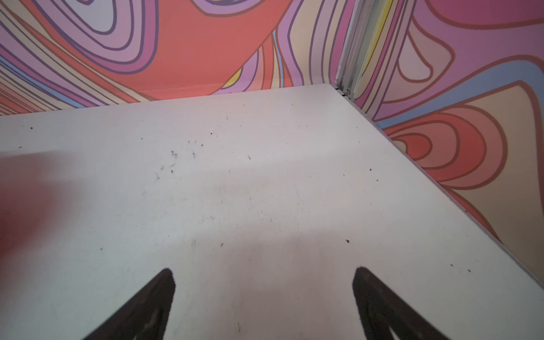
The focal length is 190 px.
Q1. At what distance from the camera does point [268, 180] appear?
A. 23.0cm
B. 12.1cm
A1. A

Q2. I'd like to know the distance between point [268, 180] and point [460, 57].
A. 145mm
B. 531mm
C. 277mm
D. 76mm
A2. C

